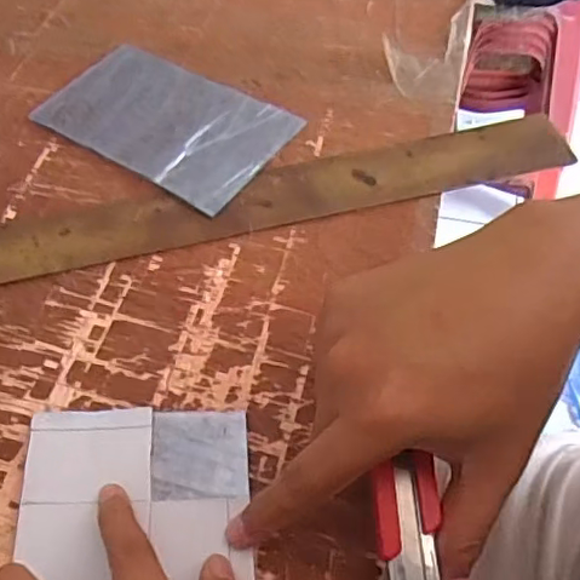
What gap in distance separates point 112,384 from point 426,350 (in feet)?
0.561

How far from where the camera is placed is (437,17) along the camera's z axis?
0.548 m

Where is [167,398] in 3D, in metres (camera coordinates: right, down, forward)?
(-0.064, 0.056, 0.346)

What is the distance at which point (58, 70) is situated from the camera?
1.668 feet

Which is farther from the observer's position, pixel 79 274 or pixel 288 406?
pixel 79 274

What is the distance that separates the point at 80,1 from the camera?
0.566 meters

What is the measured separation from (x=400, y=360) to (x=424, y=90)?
299mm

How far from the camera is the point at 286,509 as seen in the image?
10.99 inches

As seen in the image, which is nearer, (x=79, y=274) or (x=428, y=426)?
(x=428, y=426)

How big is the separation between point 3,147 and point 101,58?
0.114m

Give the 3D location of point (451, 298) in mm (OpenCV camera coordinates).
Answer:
(61, 3, 272)

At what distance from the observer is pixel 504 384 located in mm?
266

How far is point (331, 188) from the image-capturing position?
43.3 cm

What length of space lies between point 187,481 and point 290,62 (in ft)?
1.096

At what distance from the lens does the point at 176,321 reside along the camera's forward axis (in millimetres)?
374

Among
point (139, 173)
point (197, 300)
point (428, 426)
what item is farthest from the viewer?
point (139, 173)

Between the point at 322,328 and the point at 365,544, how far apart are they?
0.331ft

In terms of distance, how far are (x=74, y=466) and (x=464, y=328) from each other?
190 mm

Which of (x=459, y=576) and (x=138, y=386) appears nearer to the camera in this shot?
(x=459, y=576)

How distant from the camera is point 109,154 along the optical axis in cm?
44.2

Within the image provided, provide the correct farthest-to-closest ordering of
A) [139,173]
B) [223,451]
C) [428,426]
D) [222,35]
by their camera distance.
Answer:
[222,35]
[139,173]
[223,451]
[428,426]

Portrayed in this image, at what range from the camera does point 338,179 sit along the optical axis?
43.6cm

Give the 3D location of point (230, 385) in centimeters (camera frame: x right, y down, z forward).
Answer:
(-3.2, 5.0, 35.2)
